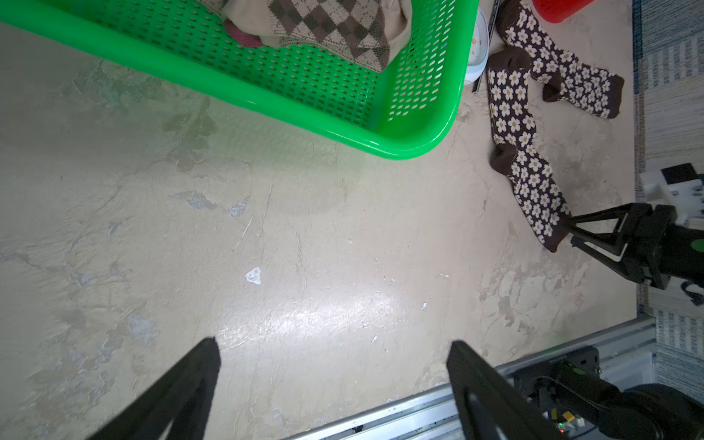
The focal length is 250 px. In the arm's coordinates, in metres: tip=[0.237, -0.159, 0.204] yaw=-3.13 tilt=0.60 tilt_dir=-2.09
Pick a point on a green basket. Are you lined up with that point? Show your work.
Green basket: at (389, 112)
Going straight down, the gripper lands at: (286, 269)
Gap right in the picture ≈ 0.117 m
Gap up in the picture ≈ 0.171 m
Picture right, in the arm's axes = (cos(yaw), sin(yaw)) = (cos(-3.13), sin(-3.13)) = (-1.000, -0.012)
Picture up, in the arm's axes = (-sin(yaw), cos(yaw)) = (0.012, -1.000)
Move = gap right * picture right + gap up * picture up = 0.117 * (-1.000, -0.012) + 0.171 * (0.012, -1.000) = (-0.115, -0.172) m
Target = tip + move = (0.237, -0.159) + (-0.115, -0.172) = (0.122, -0.331) m
Distance to move = sqrt((-0.115)^2 + (-0.172)^2) = 0.207 m
Lined up (within 0.02 m)? 0.207 >= 0.02, so no
